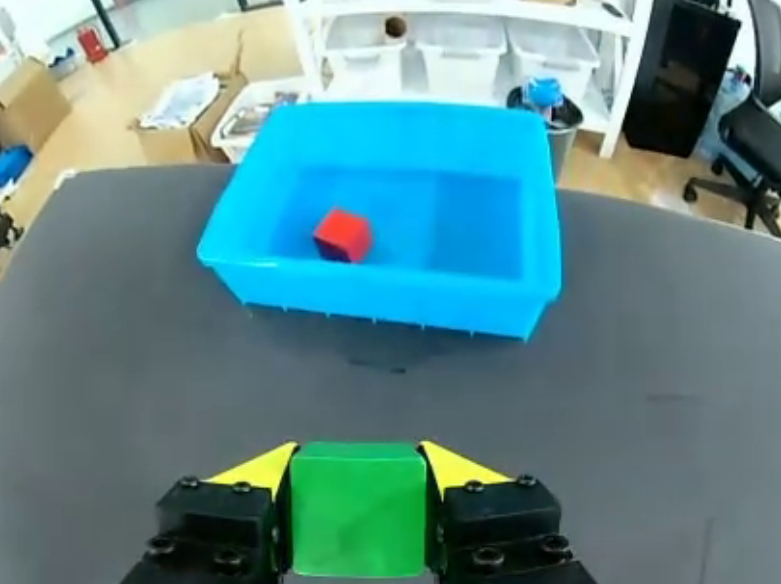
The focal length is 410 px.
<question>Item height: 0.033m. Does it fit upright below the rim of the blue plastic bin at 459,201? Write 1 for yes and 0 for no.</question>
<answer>1</answer>
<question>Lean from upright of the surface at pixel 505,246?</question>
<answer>roughly 85 deg</answer>
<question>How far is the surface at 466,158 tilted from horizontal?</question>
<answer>roughly 85 deg</answer>
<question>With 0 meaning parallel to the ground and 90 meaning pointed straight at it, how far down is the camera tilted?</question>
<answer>roughly 59 deg</answer>
